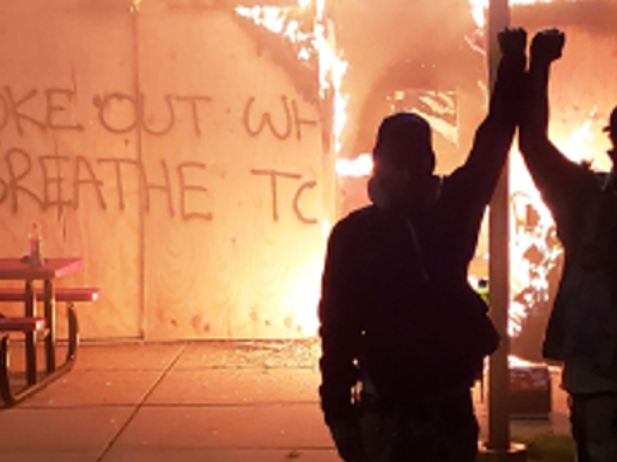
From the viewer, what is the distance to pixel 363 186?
9.37 metres

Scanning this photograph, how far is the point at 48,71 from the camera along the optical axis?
30.5ft

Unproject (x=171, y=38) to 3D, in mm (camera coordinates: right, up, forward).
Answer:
(-1041, 1457, 9275)

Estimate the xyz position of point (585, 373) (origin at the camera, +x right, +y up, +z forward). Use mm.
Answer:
(759, -390, 3449)

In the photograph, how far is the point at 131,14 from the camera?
364 inches

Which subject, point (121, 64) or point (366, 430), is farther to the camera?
point (121, 64)

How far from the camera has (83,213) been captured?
9.40 meters

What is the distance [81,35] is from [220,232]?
1835 millimetres

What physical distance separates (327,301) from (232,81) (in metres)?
5.99

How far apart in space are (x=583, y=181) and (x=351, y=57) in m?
5.94

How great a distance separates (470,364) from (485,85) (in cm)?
597

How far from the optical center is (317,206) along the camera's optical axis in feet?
30.9

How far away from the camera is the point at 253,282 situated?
31.1 feet

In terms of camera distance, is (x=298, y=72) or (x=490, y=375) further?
(x=298, y=72)

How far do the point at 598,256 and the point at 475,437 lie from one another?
0.62 m

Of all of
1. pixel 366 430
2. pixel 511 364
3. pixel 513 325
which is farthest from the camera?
pixel 513 325

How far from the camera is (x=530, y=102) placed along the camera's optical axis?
354 cm

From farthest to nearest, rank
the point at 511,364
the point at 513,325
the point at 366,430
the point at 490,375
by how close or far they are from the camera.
the point at 513,325 → the point at 511,364 → the point at 490,375 → the point at 366,430

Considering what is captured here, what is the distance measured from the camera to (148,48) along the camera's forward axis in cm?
928

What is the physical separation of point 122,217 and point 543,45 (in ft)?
20.6

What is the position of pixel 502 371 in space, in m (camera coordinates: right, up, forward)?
(0.93, -0.67, 6.00)

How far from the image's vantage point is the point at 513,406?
23.1ft

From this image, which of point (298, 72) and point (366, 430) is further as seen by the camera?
point (298, 72)
